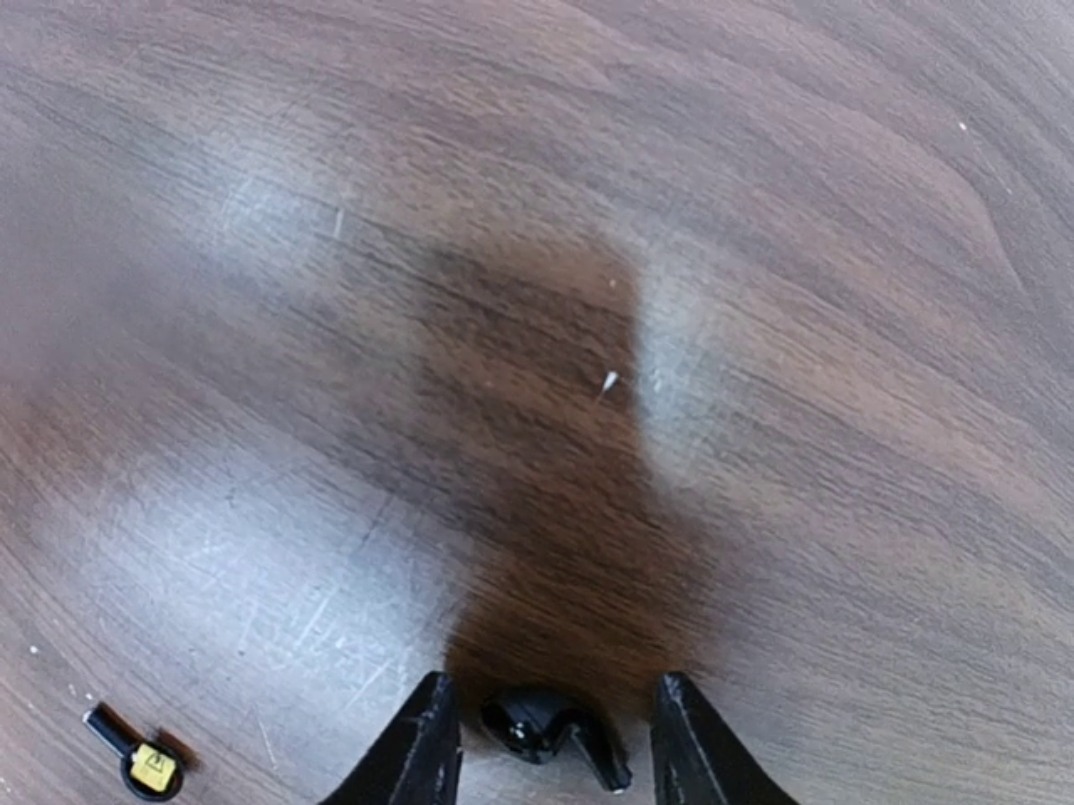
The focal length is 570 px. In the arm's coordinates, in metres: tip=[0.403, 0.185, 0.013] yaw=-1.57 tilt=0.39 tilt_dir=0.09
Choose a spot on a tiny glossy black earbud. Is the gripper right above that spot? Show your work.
Tiny glossy black earbud: at (531, 720)
Spot straight below the gripper: (554, 703)
Gap right in the image ≈ -0.004 m
Gap up in the image ≈ -0.002 m
Image right, in the arm's axes = (cos(yaw), sin(yaw)) = (cos(-1.57), sin(-1.57)) = (0.001, -1.000)
Image up, in the arm's axes = (-sin(yaw), cos(yaw)) = (1.000, 0.001)
Move = gap right * image right + gap up * image up = -0.004 * (0.001, -1.000) + (-0.002) * (1.000, 0.001) = (-0.002, 0.004) m
Target = tip + move = (0.403, 0.185) + (-0.002, 0.004) = (0.401, 0.189) m
Length of the move = sqrt((-0.002)^2 + 0.004^2) = 0.004 m
Lined up (within 0.02 m)? 0.004 < 0.02, so yes
